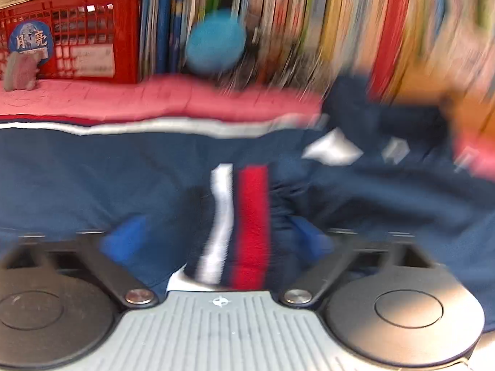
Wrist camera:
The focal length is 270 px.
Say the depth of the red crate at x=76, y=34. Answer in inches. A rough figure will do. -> 12in
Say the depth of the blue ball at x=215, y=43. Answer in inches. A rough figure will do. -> 11in
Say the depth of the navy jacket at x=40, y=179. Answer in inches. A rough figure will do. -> 6in
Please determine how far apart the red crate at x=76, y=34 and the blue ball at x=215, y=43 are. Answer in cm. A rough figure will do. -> 19cm
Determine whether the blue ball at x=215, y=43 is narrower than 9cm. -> yes
